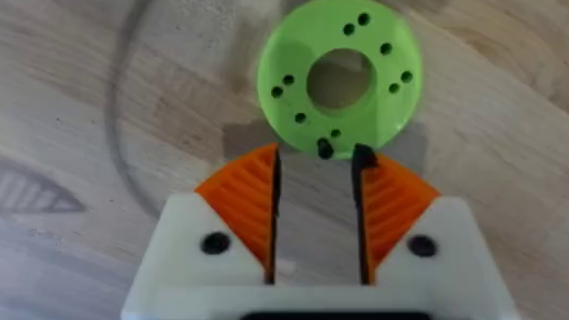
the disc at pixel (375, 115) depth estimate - 8 inches
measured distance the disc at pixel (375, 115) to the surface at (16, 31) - 8 inches
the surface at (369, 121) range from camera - 8 inches
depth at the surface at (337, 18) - 7 inches
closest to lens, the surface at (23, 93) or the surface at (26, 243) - The surface at (23, 93)
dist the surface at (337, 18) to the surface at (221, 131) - 4 inches
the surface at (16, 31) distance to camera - 8 inches
